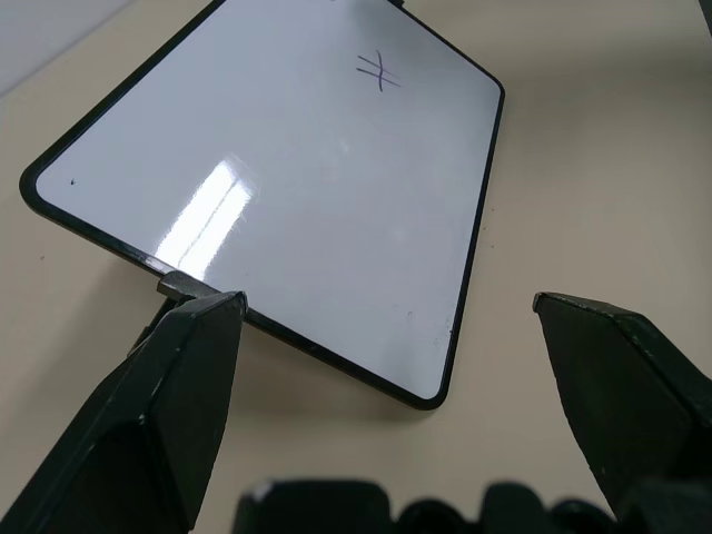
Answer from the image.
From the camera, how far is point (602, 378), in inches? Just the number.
3.0

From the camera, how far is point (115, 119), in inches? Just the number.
7.1

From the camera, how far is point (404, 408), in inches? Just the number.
8.2

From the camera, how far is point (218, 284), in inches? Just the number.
6.9

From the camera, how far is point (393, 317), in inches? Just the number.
8.4

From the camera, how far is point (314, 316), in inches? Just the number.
7.6

